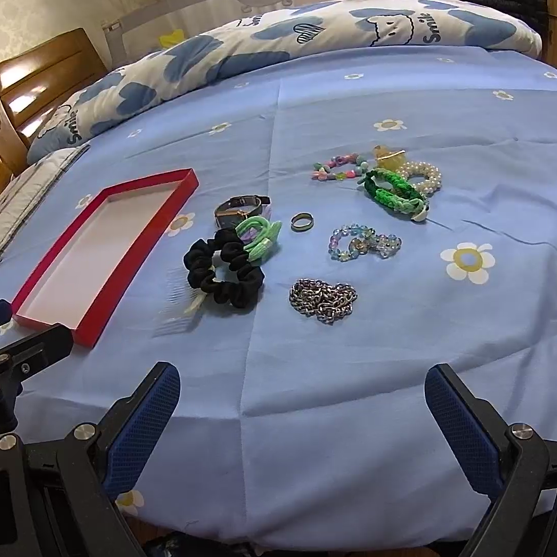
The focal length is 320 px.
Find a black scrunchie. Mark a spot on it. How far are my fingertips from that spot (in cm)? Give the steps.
Where the fingertips would meet: pixel (302, 362), depth ≈ 12.9 cm
Black scrunchie: pixel (226, 240), depth ≈ 27.8 cm
Ahead = object depth - fingertip depth = 27.8 - 12.9 = 14.9 cm
Right of the fingertips ≈ -6.7 cm
Down from the fingertips ≈ -6.8 cm
Straight-line distance = sqrt(ahead^2 + right^2 + down^2) = sqrt(14.9^2 + (-6.7)^2 + (-6.8)^2) = 17.7 cm
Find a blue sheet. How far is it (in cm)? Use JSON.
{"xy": [303, 436], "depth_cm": 17.5}
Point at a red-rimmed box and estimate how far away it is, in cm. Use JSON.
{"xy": [78, 284], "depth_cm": 33.9}
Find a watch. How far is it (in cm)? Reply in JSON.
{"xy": [229, 215], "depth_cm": 32.4}
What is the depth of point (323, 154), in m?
0.407
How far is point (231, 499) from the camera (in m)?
0.158
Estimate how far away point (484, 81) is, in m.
0.534
